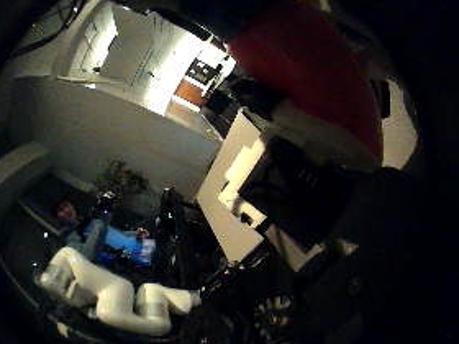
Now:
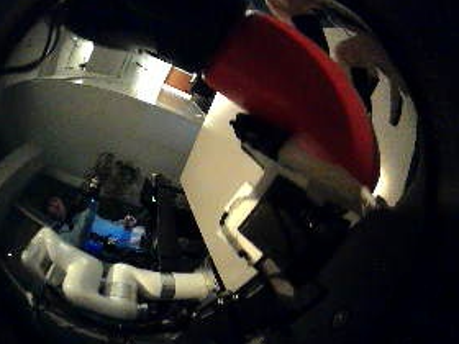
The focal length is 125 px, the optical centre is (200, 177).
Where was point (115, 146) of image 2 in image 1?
[125, 155]
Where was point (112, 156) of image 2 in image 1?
[122, 164]
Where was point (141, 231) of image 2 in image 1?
[152, 244]
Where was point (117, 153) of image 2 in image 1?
[127, 162]
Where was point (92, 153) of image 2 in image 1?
[102, 159]
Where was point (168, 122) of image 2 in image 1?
[180, 135]
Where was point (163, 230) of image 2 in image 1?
[179, 245]
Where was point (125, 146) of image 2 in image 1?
[136, 156]
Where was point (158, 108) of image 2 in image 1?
[169, 120]
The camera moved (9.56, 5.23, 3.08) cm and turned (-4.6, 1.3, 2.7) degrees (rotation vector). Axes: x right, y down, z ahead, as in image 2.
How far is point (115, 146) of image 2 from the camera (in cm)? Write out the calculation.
Same point in image 1: (125, 155)
Lens distortion: too large to triangulate
Estimated depth ~ 168.5 cm
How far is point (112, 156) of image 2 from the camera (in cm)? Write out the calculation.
Same point in image 1: (122, 164)
Lens distortion: too large to triangulate
Estimated depth ~ 173.6 cm
